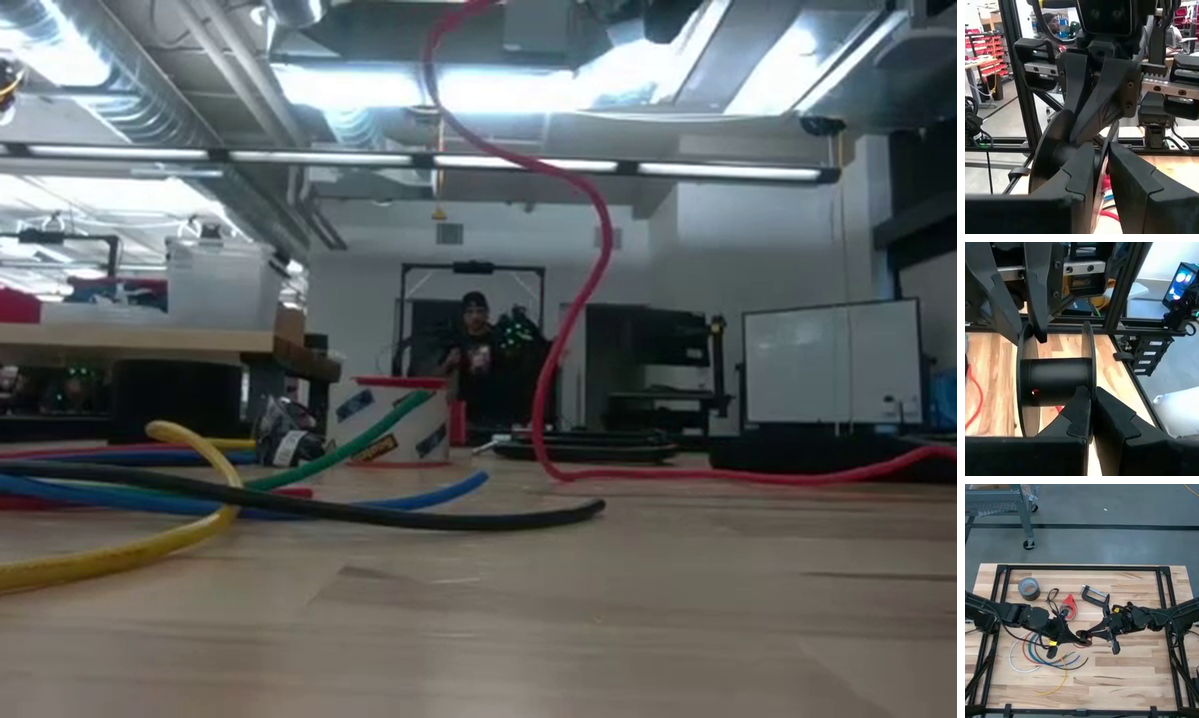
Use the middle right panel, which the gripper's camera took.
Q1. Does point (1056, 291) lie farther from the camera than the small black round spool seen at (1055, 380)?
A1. Yes

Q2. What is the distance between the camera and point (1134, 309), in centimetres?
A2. Close to 259.6 centimetres.

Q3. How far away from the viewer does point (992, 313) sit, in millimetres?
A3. 133 millimetres, roughly.

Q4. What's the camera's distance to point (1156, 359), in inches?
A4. I'd estimate 30.1 inches.

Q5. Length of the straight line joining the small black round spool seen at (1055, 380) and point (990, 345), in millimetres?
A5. They're about 463 millimetres apart.

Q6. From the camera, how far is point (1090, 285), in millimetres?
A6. It's 209 millimetres away.

